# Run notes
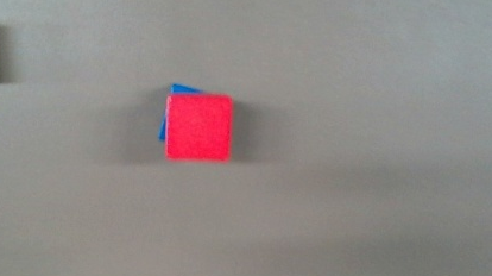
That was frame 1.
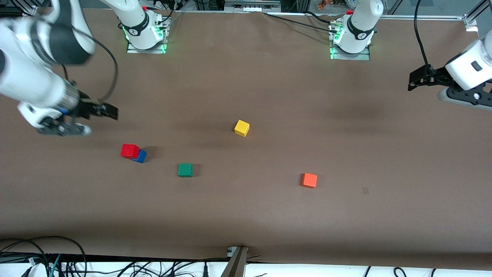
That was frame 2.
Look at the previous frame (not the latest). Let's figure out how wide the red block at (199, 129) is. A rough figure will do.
about 5 centimeters

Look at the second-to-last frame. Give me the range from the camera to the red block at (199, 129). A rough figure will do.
about 35 centimeters

